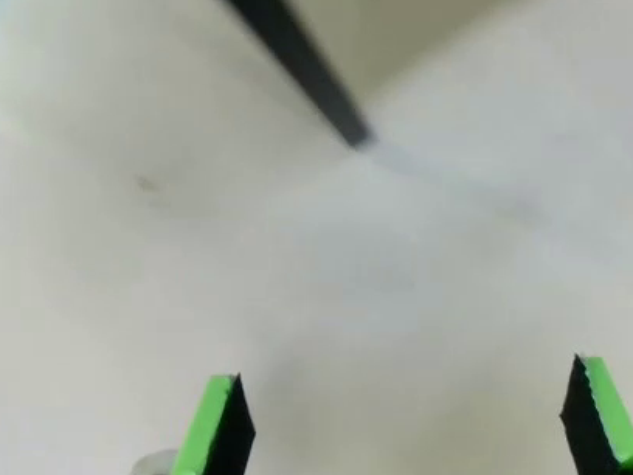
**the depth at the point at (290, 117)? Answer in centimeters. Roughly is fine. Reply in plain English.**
From the lens, the point at (290, 117) is about 25 centimeters away.

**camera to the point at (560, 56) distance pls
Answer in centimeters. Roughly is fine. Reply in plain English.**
Relative to the camera, the point at (560, 56) sits at a depth of 22 centimeters.

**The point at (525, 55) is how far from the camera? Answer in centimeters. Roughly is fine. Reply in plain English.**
The estimated depth of the point at (525, 55) from the camera is 23 centimeters.

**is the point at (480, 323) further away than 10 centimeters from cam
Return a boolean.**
True

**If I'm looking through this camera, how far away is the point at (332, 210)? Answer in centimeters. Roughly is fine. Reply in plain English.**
The depth of the point at (332, 210) is 24 centimeters.

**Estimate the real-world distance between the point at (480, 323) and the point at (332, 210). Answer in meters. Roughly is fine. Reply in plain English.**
A straight line from the point at (480, 323) to the point at (332, 210) would be 0.08 meters long.

